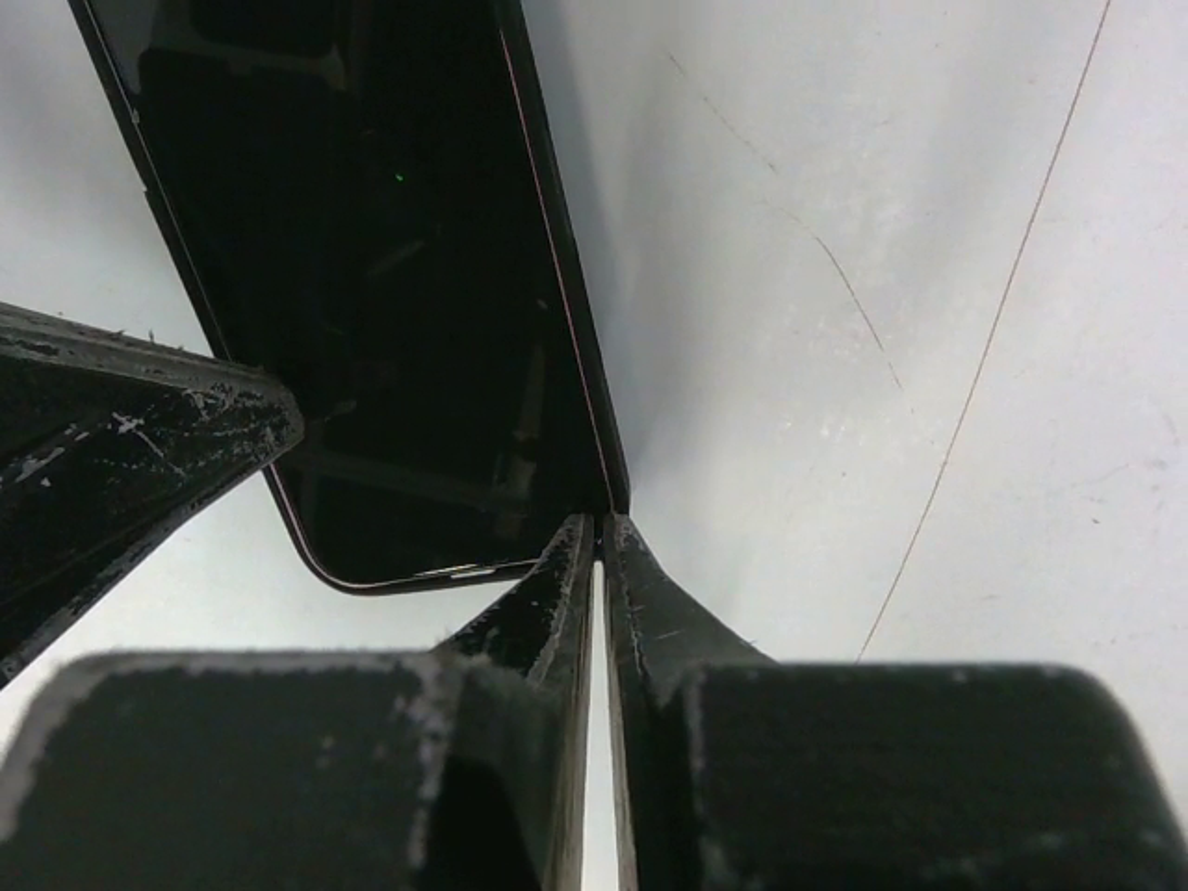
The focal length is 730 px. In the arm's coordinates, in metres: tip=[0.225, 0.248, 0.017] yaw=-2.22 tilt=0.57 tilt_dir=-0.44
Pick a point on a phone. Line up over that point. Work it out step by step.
Phone: at (344, 156)
Where the gripper would land: (603, 511)
Gap right in the image ≈ -0.045 m
Gap up in the image ≈ 0.073 m
Image right, in the arm's axes = (cos(yaw), sin(yaw)) = (cos(-2.22), sin(-2.22)) = (-0.605, -0.797)
Image up, in the arm's axes = (-sin(yaw), cos(yaw)) = (0.797, -0.605)
Move = gap right · image right + gap up · image up = -0.045 · (-0.605, -0.797) + 0.073 · (0.797, -0.605) = (0.085, -0.008) m
Goal = tip + move = (0.225, 0.248) + (0.085, -0.008) = (0.310, 0.240) m
Length of the move = √(0.085² + (-0.008)²) = 0.085 m
Lined up before the move (within 0.02 m)? 0.085 ≥ 0.02, so no
